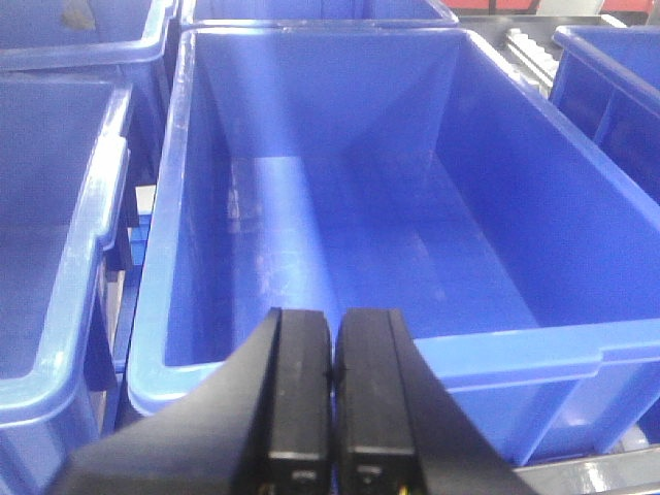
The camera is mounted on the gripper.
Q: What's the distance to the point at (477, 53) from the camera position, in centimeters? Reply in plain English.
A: Relative to the camera, the point at (477, 53) sits at a depth of 59.6 cm.
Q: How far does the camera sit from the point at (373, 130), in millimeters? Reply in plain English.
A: From the viewpoint of this photo, the point at (373, 130) is 689 mm away.
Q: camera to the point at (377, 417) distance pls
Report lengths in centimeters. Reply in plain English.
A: From where the picture was taken, the point at (377, 417) is about 8.1 cm away.
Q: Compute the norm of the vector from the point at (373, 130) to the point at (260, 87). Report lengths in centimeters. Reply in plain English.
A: The point at (260, 87) lies at a distance from the point at (373, 130) of about 16.3 cm.
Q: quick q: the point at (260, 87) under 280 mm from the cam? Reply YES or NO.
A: NO
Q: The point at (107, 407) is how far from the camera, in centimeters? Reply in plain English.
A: The point at (107, 407) is at a depth of 33.5 cm.
